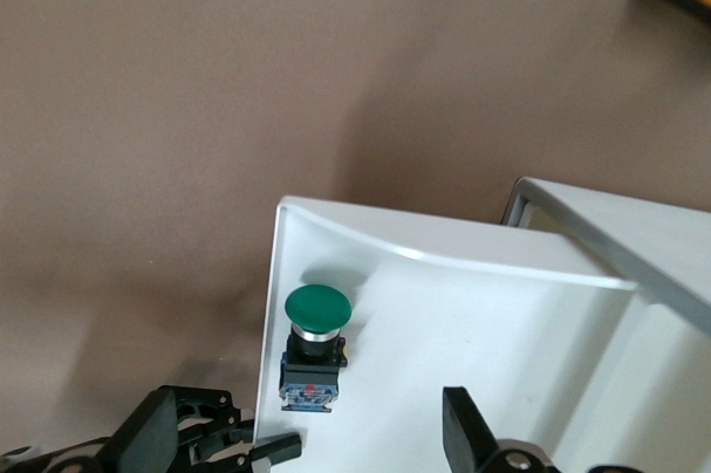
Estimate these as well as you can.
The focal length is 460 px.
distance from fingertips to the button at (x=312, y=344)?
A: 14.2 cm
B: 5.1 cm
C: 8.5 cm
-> C
